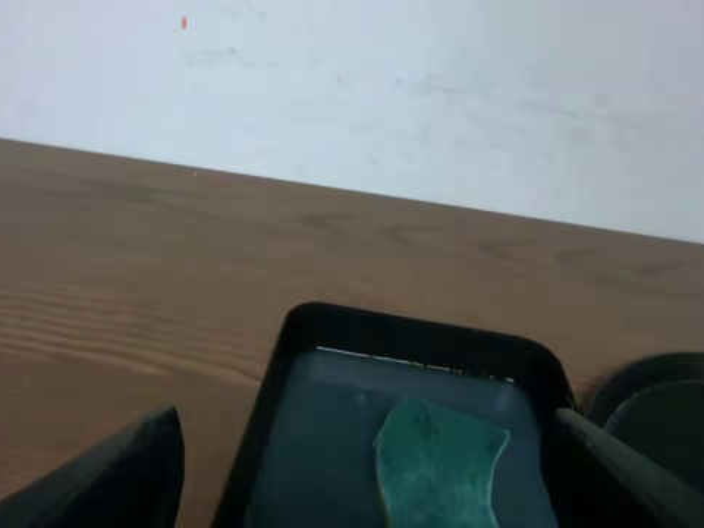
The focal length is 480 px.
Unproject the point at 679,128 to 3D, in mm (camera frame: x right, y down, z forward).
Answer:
(392, -162, 554)

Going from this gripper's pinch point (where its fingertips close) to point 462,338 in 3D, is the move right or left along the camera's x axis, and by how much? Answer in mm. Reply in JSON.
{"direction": "right", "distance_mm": 76}

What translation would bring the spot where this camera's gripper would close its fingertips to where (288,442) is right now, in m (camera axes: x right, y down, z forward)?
(-0.038, 0.069, 0.181)

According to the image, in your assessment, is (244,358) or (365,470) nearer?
(365,470)

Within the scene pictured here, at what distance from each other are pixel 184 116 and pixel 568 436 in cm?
56.8

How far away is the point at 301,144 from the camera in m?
0.570

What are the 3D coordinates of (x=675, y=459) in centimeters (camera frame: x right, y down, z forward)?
(21.2, 12.9, 30.3)

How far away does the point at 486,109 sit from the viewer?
544 millimetres

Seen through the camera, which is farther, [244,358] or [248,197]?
[248,197]

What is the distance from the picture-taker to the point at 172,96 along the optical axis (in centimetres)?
54.9

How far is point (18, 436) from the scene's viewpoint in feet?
0.856

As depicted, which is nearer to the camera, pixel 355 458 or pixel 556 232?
pixel 355 458

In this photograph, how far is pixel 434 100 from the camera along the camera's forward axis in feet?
1.770

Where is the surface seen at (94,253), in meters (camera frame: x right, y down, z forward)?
(-0.222, -0.009, 0.415)

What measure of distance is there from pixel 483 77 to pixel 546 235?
20.3cm

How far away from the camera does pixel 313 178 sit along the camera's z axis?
0.593m

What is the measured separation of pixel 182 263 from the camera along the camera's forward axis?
42.0 centimetres

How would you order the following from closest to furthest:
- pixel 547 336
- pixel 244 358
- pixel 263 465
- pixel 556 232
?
pixel 263 465
pixel 244 358
pixel 547 336
pixel 556 232

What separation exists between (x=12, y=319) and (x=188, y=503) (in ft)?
0.651

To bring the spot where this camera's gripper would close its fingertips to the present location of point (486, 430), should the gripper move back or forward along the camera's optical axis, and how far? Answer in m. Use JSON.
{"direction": "forward", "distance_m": 0.171}

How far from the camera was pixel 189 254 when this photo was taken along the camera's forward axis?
43.4cm

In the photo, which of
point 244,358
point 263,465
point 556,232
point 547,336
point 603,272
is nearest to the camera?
point 263,465

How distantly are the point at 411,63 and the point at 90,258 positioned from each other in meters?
0.376

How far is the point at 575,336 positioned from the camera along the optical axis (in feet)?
1.341

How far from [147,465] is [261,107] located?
0.519 metres

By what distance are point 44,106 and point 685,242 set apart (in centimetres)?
83.1

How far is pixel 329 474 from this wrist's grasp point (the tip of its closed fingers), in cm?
18.7
